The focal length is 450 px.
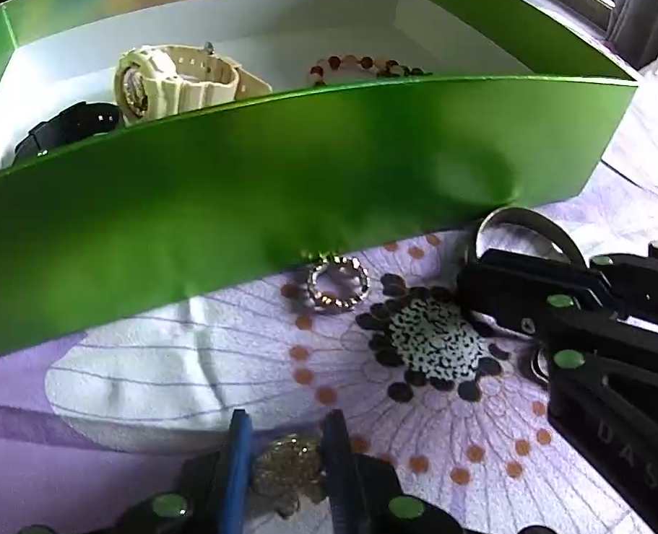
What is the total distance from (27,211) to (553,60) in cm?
23.4

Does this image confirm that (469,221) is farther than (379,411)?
Yes

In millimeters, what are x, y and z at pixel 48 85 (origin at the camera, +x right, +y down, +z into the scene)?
(-179, -125, 232)

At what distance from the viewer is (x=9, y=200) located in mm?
86

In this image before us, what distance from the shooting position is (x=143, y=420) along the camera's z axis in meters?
0.12

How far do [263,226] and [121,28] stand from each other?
7.99 inches

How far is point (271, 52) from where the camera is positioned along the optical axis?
0.863 ft

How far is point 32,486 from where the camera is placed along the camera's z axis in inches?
3.98

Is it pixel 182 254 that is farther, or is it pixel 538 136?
pixel 538 136

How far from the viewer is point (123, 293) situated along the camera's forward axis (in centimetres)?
13.1

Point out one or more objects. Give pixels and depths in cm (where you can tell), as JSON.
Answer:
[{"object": "sparkly ring", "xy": [336, 285]}, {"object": "small gold brooch", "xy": [288, 473], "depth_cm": 11.3}]

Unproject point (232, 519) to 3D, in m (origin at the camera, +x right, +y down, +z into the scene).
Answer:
(-0.018, 0.048, 0.073)

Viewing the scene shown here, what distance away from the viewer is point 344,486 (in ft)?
0.28

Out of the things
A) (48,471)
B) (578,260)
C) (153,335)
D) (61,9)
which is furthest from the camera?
(61,9)

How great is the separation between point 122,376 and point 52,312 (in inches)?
1.24

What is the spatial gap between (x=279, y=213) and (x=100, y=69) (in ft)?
0.69

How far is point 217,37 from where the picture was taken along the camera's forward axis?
0.873ft

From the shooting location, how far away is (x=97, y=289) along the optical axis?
0.12 meters
